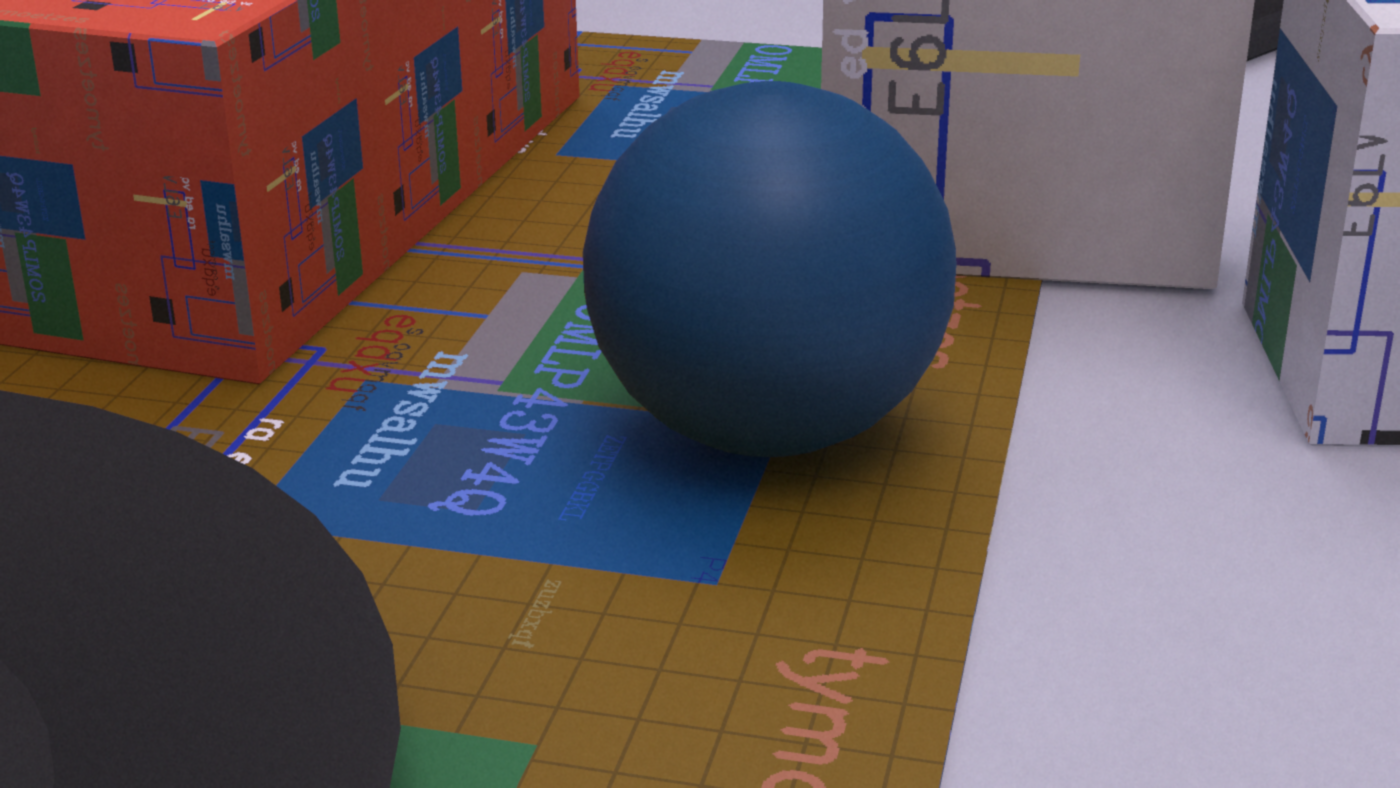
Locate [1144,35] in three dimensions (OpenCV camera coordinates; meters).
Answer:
(0.090, -0.073, 0.392)

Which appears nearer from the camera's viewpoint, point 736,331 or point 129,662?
point 129,662

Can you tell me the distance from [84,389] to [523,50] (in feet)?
0.509

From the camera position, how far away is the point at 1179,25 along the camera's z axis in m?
0.390

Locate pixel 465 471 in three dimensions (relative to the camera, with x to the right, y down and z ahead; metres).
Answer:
(-0.043, 0.014, 0.350)

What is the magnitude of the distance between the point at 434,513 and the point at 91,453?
59mm

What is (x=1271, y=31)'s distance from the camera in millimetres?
556

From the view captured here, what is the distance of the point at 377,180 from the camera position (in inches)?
16.39

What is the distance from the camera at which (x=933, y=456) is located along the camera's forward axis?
1.161 feet

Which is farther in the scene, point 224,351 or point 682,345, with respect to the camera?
point 224,351

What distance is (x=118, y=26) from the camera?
356 millimetres

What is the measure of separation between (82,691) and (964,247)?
0.215 metres

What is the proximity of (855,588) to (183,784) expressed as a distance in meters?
0.113

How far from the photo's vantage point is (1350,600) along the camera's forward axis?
0.314 m

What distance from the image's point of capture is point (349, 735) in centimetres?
25.8

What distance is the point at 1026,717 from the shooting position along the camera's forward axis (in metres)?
0.288

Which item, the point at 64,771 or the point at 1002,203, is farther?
the point at 1002,203
